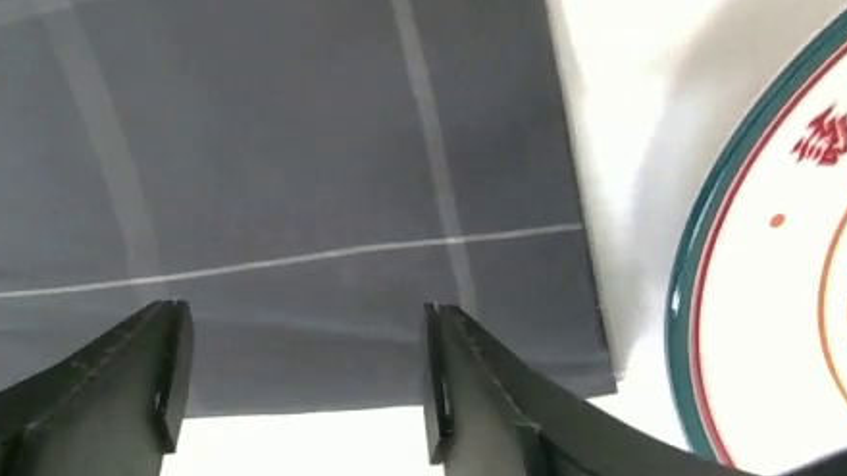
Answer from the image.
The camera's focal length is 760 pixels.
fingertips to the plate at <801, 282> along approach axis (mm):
29
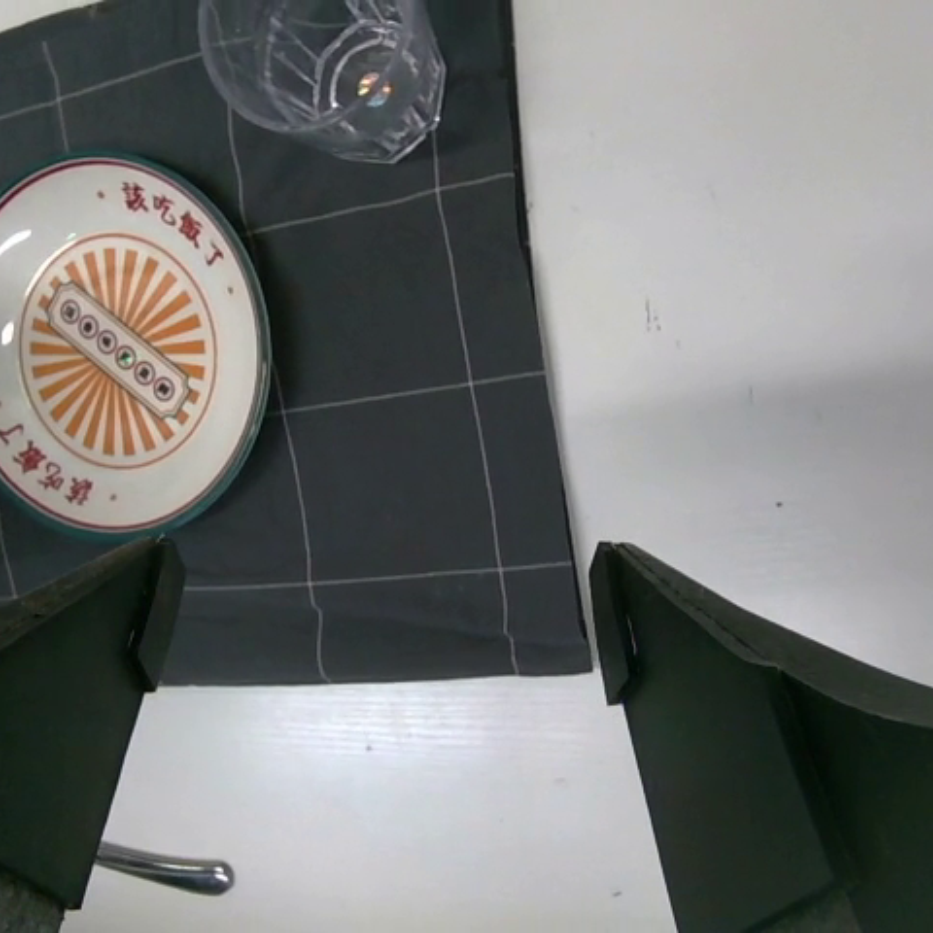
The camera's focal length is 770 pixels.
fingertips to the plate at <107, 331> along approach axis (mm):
234
